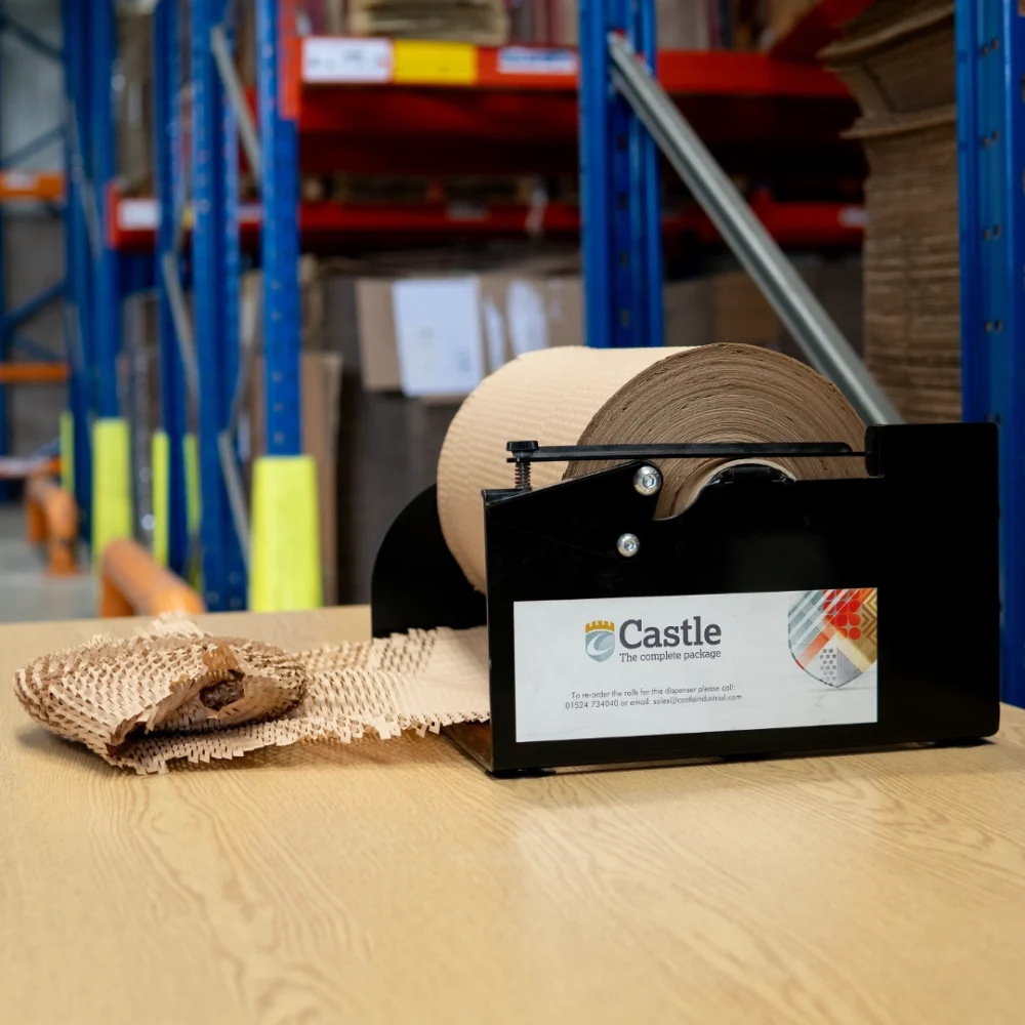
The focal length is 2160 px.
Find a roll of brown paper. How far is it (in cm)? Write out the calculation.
Pixel: (631, 418)
Edges: (441, 455), (837, 391)
Apparent span = sqrt((837 - 441)^2 + (455 - 391)^2) = 401 px
Real span ≈ 33.4 cm
Distance from the camera = focal length * real span / apparent span = 2160 * 33.4 / 401 = 179.9 cm
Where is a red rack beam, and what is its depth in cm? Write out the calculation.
Pixel: (505, 224)
Edges: (116, 224), (859, 219)
Apparent span = sqrt((859 - 116)^2 + (224 - 219)^2) = 743 px
Real span ≈ 164.7 cm
Distance from the camera = focal length * real span / apparent span = 2160 * 164.7 / 743 = 478.8 cm
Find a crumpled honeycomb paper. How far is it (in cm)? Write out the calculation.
Pixel: (248, 694)
Edges: (23, 702), (486, 682)
Apparent span = sqrt((486 - 23)^2 + (702 - 682)^2) = 463 px
Real span ≈ 39.1 cm
Distance from the camera = focal length * real span / apparent span = 2160 * 39.1 / 463 = 182.4 cm
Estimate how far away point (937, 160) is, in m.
2.569
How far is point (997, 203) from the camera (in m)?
2.091
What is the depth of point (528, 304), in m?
4.058
